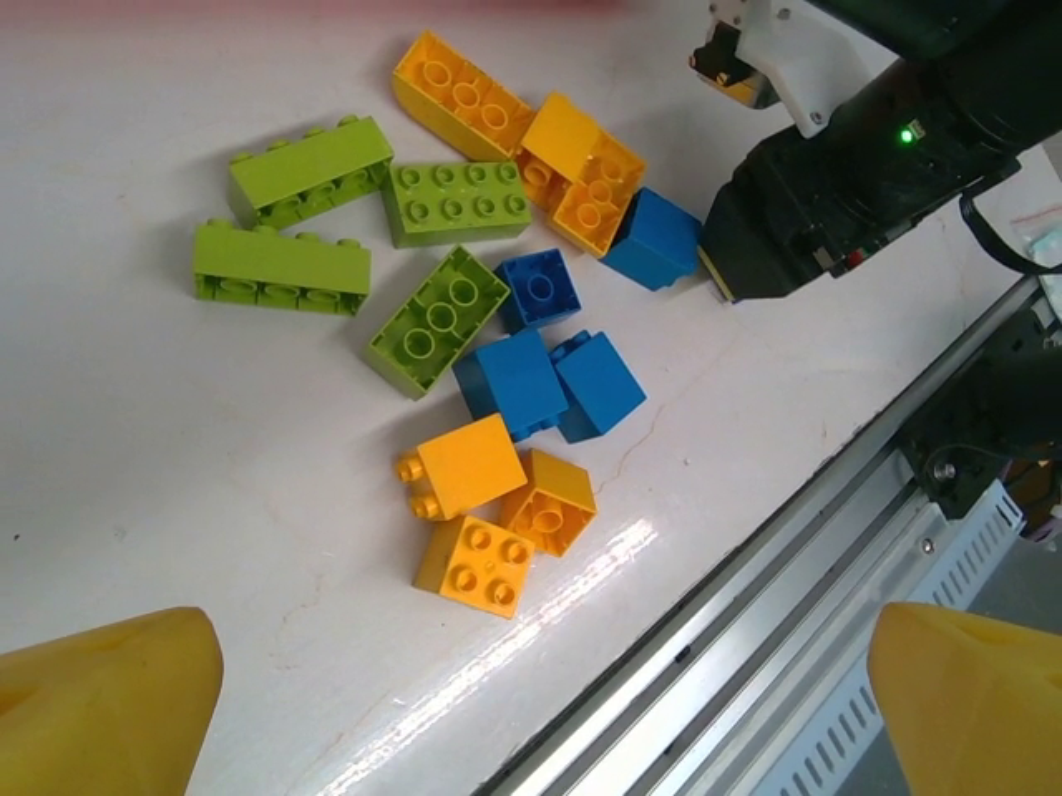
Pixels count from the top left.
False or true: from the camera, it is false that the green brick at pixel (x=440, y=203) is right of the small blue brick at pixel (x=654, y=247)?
true
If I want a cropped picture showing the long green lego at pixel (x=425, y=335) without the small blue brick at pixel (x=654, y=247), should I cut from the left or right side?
right
